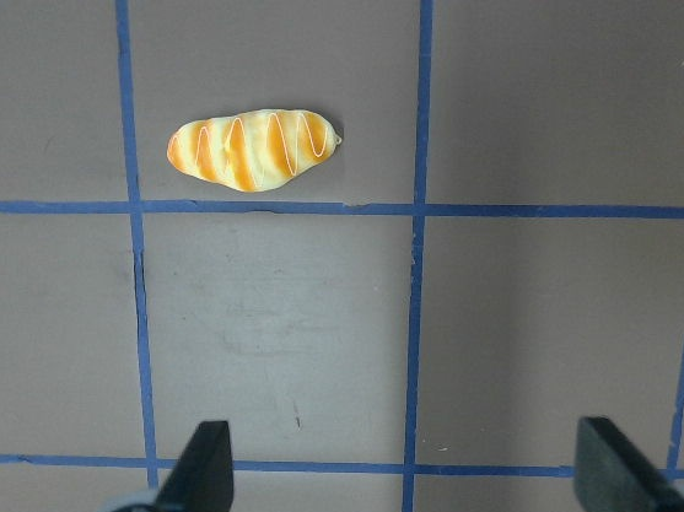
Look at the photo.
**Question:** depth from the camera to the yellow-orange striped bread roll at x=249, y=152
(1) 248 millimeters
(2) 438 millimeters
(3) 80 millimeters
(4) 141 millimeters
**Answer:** 2

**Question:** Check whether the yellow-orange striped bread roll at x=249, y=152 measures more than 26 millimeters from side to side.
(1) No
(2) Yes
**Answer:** 2

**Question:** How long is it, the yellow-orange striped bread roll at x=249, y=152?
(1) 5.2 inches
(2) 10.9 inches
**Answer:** 1

